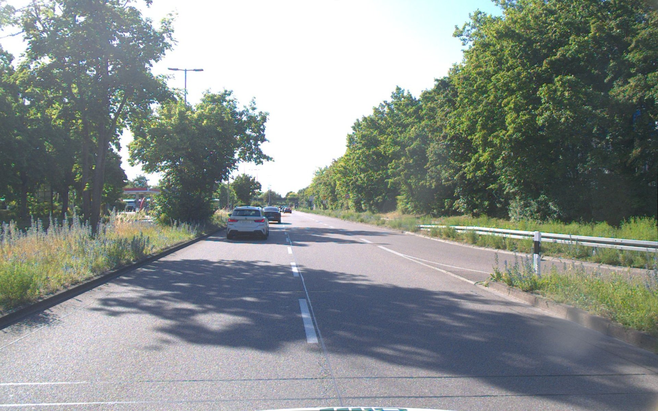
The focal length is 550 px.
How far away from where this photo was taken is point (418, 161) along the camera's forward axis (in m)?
46.7

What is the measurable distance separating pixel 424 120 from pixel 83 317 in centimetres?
3996

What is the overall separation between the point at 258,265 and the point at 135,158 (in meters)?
18.6

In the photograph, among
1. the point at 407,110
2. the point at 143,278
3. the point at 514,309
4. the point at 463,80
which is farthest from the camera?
the point at 407,110

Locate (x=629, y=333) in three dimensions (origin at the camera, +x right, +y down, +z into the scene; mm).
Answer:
(3530, 1491, 6615)

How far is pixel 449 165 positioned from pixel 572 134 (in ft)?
37.8

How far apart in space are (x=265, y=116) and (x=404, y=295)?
35.5 m

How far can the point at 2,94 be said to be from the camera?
46.6m

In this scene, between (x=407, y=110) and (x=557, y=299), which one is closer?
(x=557, y=299)

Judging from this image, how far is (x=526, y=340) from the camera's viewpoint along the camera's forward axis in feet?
21.2

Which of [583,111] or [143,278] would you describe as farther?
[583,111]

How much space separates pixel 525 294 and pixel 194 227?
2140 centimetres

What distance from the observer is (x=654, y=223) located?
2088cm

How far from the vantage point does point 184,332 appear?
6.67 metres

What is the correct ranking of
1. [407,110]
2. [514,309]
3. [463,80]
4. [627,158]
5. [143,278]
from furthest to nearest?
[407,110]
[463,80]
[627,158]
[143,278]
[514,309]

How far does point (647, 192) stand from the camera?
2488 cm

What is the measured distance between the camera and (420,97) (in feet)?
158

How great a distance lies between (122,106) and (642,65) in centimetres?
2047

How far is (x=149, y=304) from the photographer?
8511 mm

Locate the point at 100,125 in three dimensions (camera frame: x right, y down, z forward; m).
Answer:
(-7.49, -2.35, 17.72)

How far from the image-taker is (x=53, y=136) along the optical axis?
55524mm

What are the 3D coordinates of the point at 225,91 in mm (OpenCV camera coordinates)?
(-8697, -8376, 44077)
